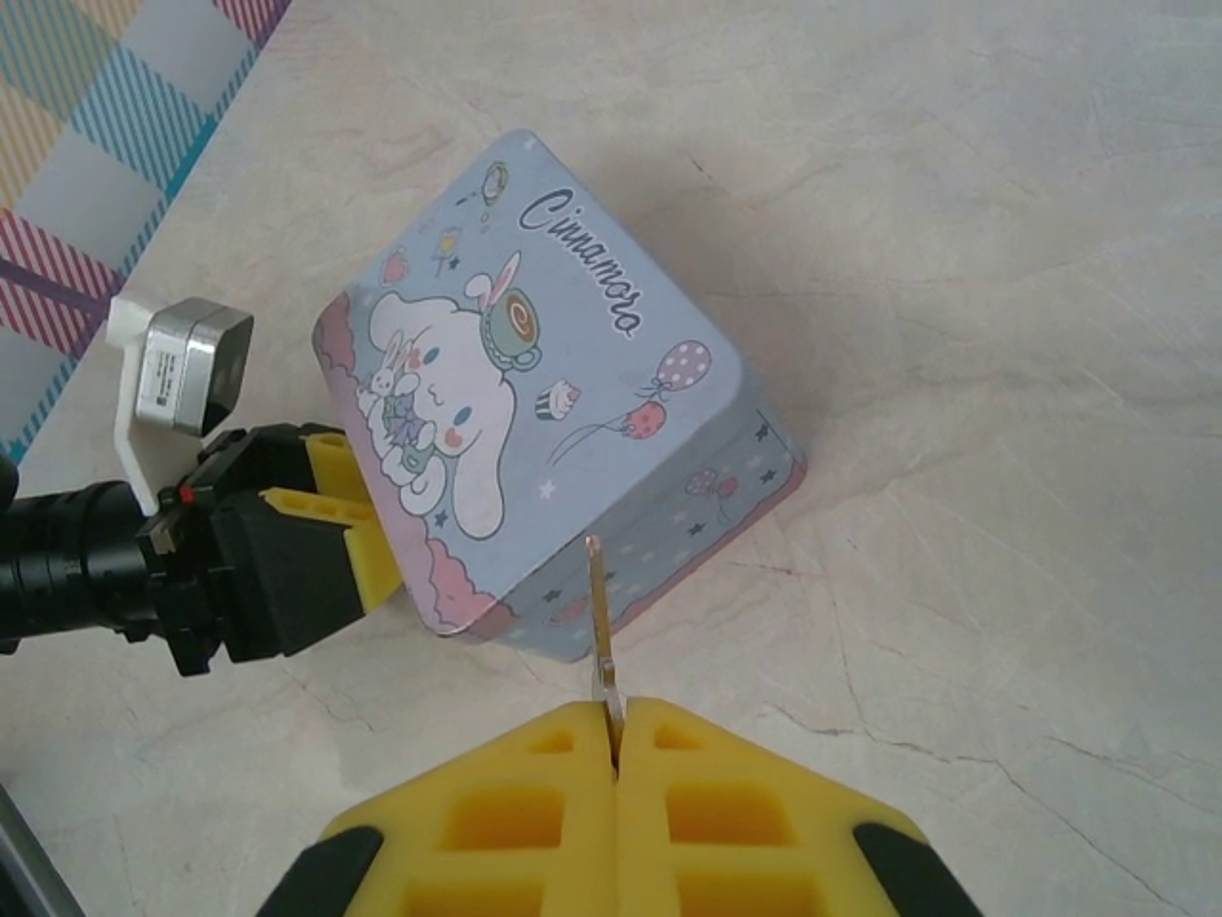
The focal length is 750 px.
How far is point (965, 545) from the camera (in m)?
0.236
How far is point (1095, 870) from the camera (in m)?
0.192
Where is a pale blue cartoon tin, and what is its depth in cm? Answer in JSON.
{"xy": [537, 392], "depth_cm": 24.1}
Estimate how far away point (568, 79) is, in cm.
42.9
